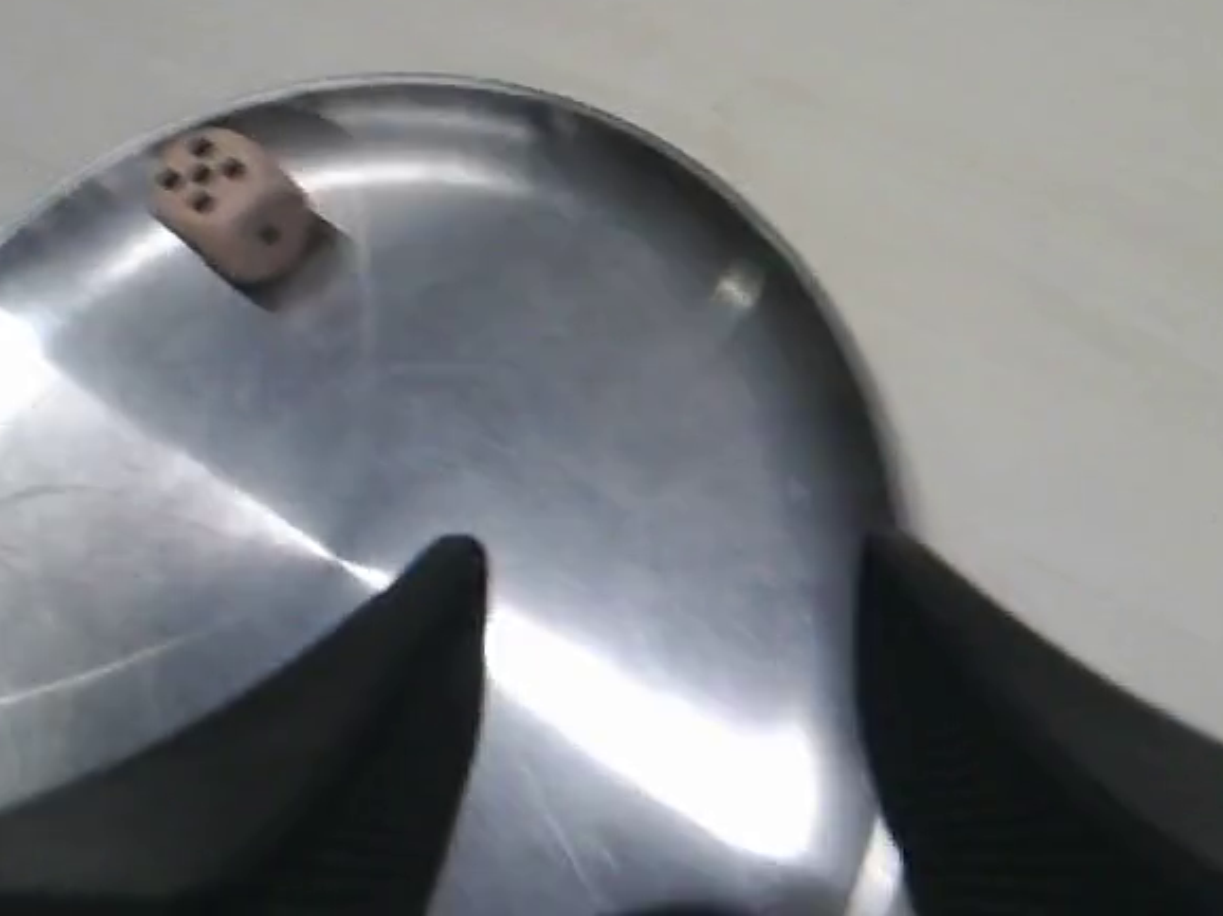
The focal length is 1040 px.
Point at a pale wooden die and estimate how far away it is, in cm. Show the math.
Position in the image: (225, 195)
Edges: (193, 247), (272, 159)
Apparent size = √((272 − 193)² + (247 − 159)²) = 118 px
Real size ≈ 2.9 cm
Depth = focal length × real size ÷ apparent size = 1040 × 2.9 ÷ 118 = 25.6 cm
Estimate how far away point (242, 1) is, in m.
0.329
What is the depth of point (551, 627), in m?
0.230
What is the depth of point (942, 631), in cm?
9.2
